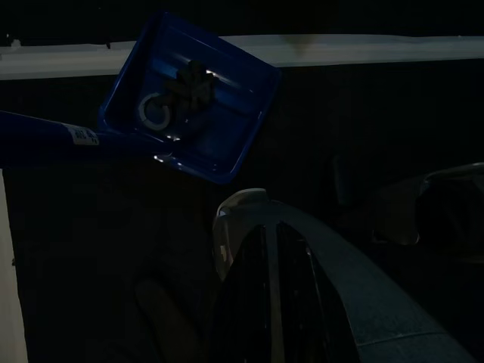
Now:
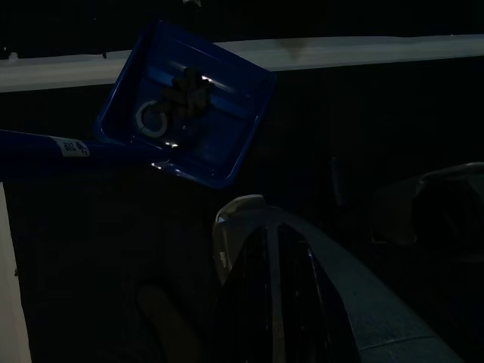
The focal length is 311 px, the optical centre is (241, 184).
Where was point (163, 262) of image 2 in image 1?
[162, 256]
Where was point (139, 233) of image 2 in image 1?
[138, 226]
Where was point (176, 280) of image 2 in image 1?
[174, 275]
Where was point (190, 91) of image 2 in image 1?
[195, 85]
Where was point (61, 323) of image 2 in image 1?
[58, 315]
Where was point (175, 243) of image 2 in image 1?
[175, 238]
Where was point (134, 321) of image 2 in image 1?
[132, 314]
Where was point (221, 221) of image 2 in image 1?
[223, 214]
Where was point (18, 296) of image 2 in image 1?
[15, 287]
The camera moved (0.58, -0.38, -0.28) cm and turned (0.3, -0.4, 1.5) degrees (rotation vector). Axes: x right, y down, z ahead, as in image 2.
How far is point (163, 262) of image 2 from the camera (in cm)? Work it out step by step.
Match in image 1: (162, 256)
Lens distortion: small
Corrected for the turn = (162, 256) rotated by (-0.3, 0.4, -1.5) degrees = (166, 260)
Disparity in x = 166 - 163 = 3 px, too small to triangulate
Estimated depth ~ 53.5 cm
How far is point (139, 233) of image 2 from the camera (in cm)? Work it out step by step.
Match in image 1: (138, 226)
Lens distortion: small
Corrected for the turn = (138, 226) rotated by (-0.3, 0.4, -1.5) degrees = (141, 230)
Disparity in y = 230 - 233 = -3 px, too small to triangulate
Estimated depth ~ 52.8 cm
